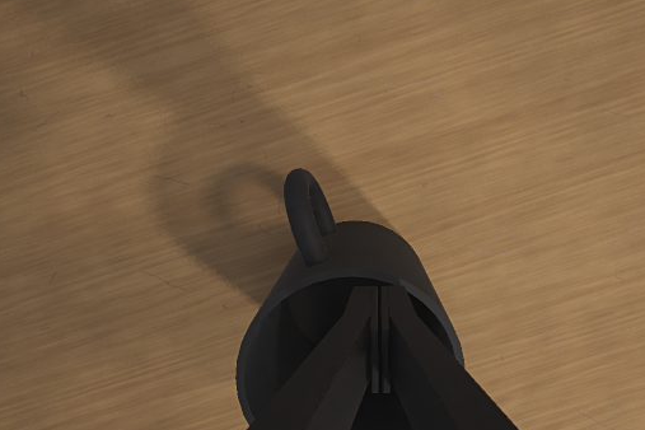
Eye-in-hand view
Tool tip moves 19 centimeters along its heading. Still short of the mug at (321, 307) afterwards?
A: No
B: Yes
A

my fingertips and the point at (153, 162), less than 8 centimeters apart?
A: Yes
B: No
B

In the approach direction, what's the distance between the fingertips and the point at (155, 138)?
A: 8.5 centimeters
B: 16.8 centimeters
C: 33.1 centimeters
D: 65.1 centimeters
A

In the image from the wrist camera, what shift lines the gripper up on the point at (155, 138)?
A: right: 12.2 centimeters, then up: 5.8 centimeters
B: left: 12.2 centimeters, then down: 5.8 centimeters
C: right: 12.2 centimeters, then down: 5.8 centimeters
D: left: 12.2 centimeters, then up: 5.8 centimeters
D

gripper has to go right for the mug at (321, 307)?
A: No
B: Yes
A

